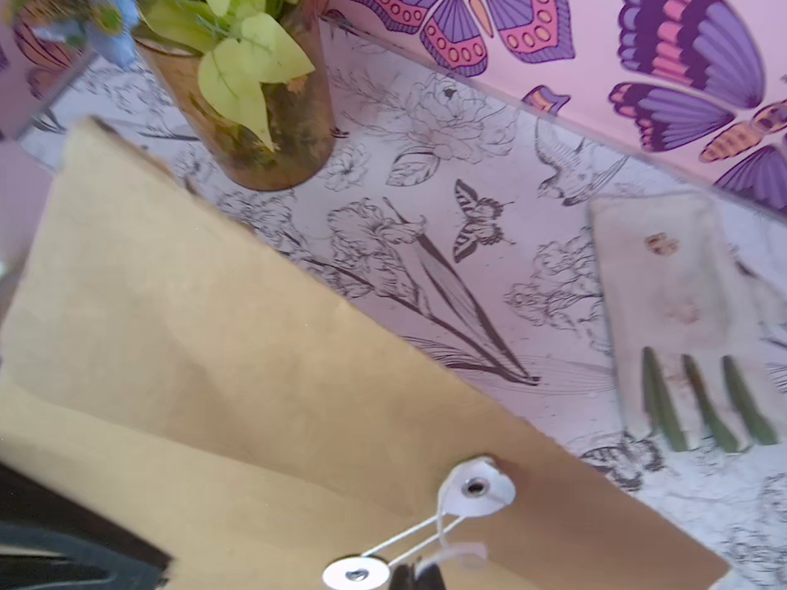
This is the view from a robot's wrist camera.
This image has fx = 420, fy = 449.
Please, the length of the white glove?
236 millimeters
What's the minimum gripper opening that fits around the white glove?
135 millimeters
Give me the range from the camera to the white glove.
398 millimeters
